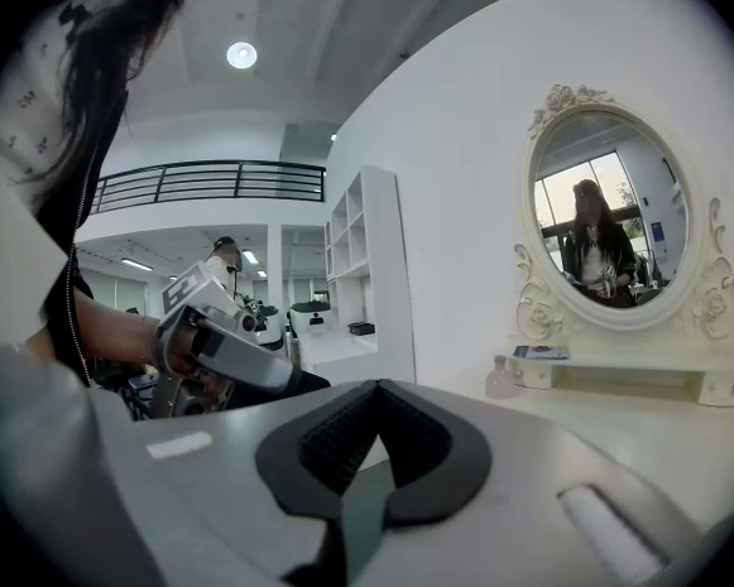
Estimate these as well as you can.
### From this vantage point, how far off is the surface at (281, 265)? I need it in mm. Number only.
2877

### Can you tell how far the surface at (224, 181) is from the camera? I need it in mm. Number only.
2690

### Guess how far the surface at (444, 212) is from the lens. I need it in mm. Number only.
807

